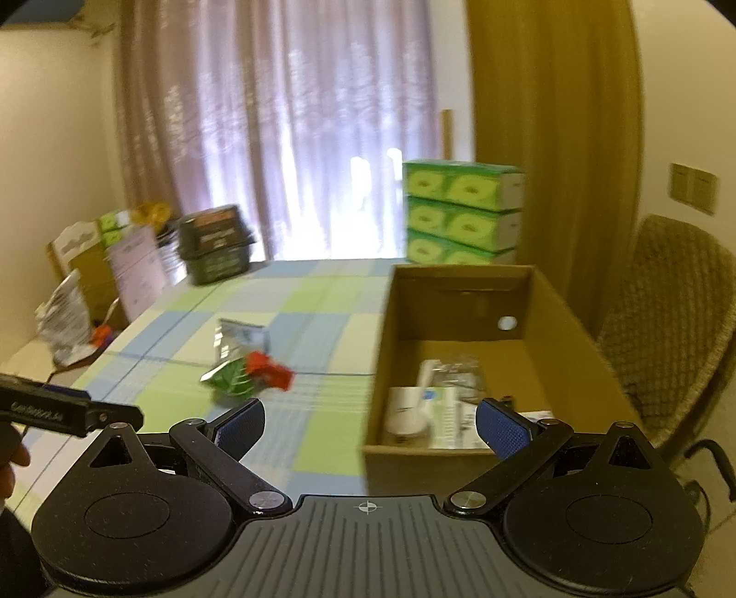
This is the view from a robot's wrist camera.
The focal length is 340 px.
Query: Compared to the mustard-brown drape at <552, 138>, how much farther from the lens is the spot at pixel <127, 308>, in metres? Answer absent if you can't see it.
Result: 0.510
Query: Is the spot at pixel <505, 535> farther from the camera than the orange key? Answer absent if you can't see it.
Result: absent
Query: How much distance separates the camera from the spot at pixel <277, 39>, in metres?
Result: 1.229
